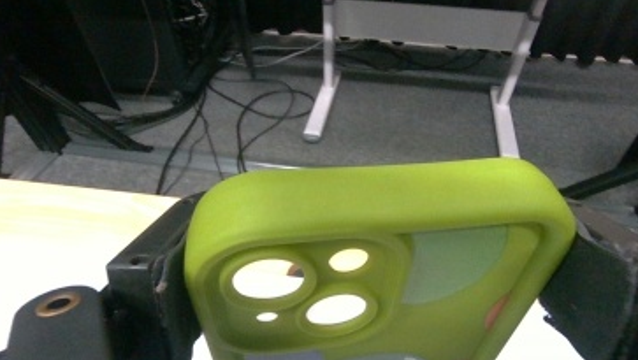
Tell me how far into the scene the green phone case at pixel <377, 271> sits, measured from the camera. 0.073 m
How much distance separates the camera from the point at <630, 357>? 0.065 m
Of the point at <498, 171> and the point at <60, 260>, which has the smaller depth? the point at <498, 171>
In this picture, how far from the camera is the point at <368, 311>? 0.078 m
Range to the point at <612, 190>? 1.280 m
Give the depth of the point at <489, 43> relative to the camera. 1.480 m
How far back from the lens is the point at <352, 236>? 0.064 m
